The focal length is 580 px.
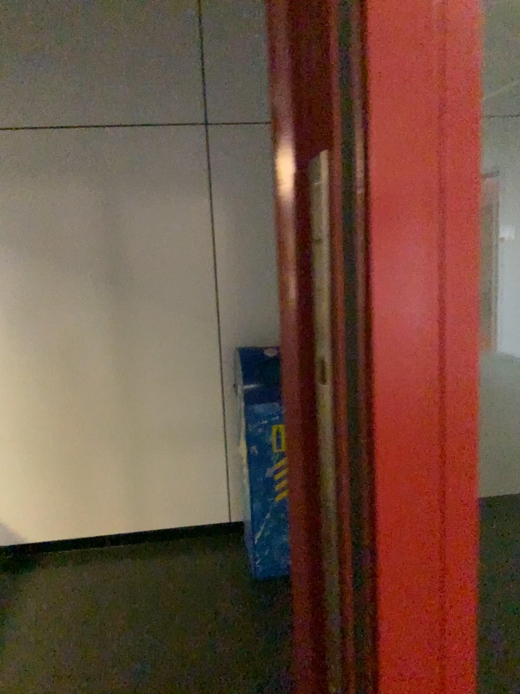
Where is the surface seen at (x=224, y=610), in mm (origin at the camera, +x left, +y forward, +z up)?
(145, 2461, -1150)

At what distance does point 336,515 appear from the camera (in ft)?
1.07

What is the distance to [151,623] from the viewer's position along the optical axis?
94.3 inches

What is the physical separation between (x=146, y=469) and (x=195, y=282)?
1.02 m

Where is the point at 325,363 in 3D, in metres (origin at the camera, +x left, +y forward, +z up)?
(-0.04, 0.32, -0.01)

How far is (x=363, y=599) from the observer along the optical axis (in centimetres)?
31

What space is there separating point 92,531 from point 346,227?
3129 mm

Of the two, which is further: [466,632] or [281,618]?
[281,618]

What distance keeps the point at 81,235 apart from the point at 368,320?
2.77m

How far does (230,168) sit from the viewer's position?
2.89 m

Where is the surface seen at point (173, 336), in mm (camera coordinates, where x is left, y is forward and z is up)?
(439, 2971, 16)

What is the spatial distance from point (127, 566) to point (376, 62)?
297cm

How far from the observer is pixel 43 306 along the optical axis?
2883 millimetres

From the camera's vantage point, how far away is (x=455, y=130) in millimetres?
267

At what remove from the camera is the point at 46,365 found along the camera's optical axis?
293 cm

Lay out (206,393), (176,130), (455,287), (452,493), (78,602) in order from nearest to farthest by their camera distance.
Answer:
(455,287) < (452,493) < (78,602) < (176,130) < (206,393)

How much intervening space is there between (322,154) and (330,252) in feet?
0.16

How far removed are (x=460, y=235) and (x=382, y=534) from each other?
16cm

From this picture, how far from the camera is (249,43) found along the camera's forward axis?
2775 mm

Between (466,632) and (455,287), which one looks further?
(466,632)

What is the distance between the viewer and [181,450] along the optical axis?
3.06 m

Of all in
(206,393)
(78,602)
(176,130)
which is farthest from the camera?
(206,393)

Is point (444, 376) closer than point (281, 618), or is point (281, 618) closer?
point (444, 376)
